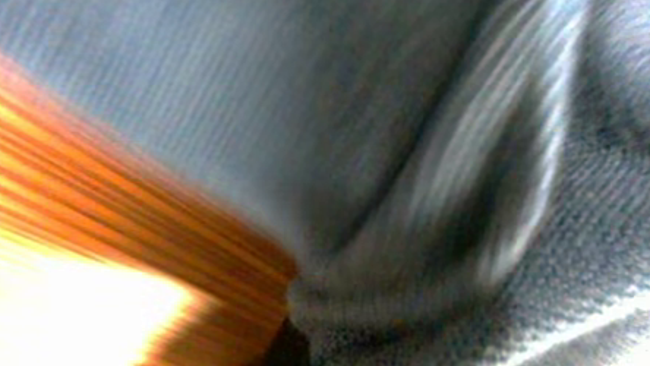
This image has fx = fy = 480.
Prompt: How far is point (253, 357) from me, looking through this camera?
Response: Estimated at 0.097 m.

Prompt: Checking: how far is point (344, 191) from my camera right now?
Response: Maybe 0.073 m.

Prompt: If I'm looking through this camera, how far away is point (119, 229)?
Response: It's about 0.068 m away.

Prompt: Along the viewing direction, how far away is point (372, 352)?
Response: About 0.069 m.

